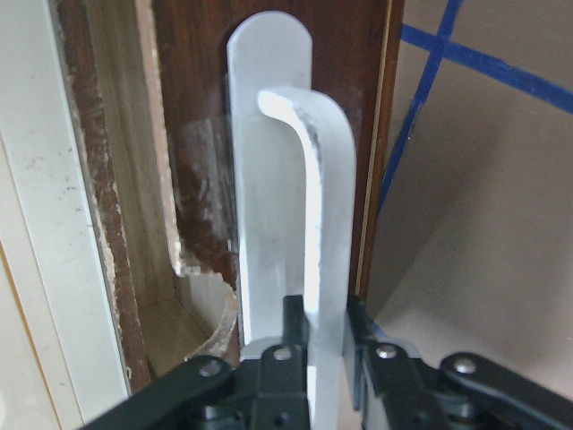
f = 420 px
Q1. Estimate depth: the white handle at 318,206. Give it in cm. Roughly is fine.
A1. Roughly 12 cm.

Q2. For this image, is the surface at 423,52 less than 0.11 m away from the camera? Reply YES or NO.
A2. NO.

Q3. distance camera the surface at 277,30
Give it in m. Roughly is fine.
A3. Somewhere near 0.12 m.

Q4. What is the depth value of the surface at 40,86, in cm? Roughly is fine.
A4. Somewhere near 17 cm.

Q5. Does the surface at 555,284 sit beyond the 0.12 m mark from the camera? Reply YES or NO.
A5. YES.

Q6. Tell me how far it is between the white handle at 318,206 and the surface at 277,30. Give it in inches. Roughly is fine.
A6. Roughly 2 in in a straight line.

